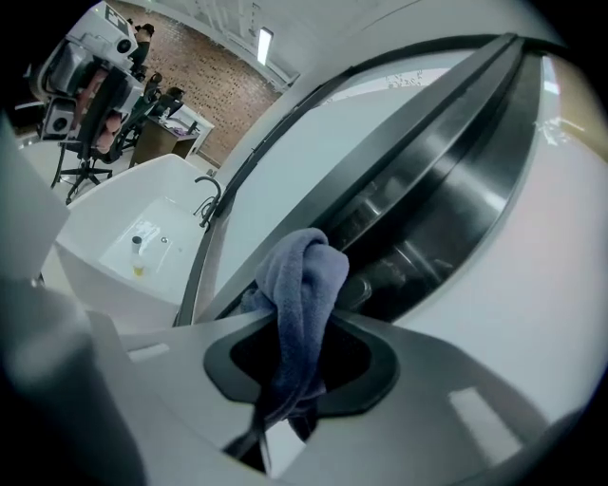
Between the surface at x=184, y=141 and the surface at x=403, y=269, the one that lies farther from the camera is the surface at x=184, y=141.
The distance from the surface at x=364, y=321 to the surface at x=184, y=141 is 242.6cm.
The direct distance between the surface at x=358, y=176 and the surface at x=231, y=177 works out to 253.5cm.
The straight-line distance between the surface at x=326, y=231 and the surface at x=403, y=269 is 9.2cm.
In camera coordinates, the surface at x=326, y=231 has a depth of 16.8cm.
